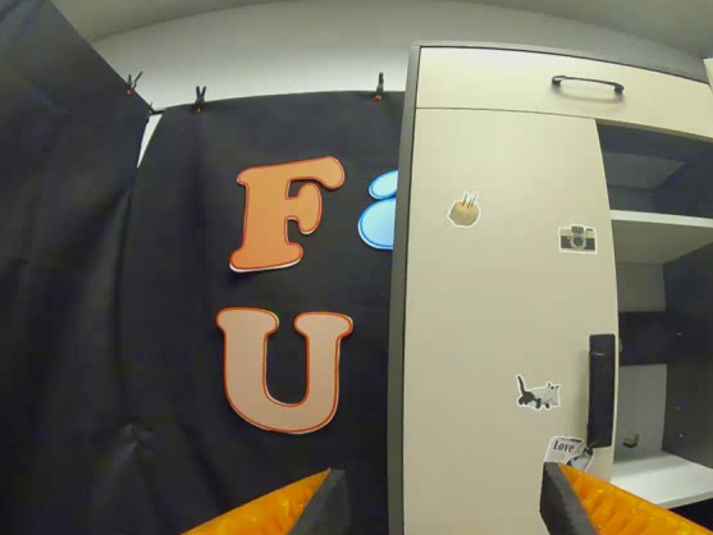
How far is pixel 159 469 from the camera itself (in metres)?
0.817

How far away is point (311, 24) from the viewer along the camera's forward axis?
185.3 cm

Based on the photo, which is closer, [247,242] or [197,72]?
[247,242]

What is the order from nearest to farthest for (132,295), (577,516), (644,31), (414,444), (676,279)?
1. (577,516)
2. (414,444)
3. (676,279)
4. (132,295)
5. (644,31)

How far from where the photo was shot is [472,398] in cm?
41.8

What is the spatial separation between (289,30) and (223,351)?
1909 mm

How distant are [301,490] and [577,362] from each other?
389 mm

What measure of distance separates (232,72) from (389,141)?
1341 millimetres

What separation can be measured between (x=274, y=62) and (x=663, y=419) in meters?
2.225

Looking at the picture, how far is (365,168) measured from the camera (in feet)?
3.277

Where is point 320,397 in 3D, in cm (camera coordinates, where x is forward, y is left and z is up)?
(87.7, 8.9, -32.7)

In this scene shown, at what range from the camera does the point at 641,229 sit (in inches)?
19.62

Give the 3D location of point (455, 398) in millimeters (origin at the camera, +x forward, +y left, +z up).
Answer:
(422, -105, -166)

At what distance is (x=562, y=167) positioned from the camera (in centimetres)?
47.1

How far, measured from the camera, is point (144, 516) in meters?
0.719

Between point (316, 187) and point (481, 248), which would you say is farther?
point (316, 187)

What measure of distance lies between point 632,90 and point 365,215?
652mm

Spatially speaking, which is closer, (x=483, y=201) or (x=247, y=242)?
(x=483, y=201)

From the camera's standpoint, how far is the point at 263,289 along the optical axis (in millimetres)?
946

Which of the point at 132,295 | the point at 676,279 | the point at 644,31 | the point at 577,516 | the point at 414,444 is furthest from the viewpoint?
the point at 644,31

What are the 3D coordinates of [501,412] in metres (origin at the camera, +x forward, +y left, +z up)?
(0.408, -0.156, -0.185)

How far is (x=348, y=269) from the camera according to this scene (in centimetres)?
93.2

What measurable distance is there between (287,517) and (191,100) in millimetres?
1358
